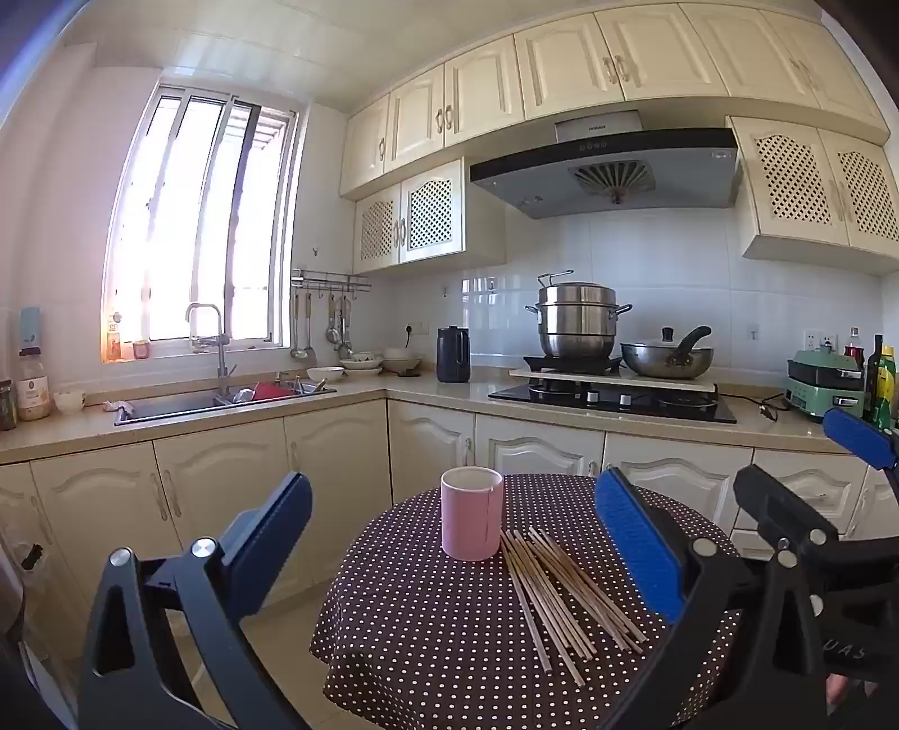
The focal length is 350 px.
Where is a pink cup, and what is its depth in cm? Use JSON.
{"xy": [471, 514], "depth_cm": 41.1}
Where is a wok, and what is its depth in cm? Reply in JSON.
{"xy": [668, 357], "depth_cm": 82.8}
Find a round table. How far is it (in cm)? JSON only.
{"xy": [427, 645], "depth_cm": 26.6}
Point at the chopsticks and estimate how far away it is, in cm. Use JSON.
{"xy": [582, 594], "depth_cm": 32.7}
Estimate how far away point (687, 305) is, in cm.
109.2
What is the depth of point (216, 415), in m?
0.796
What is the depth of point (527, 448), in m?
0.971
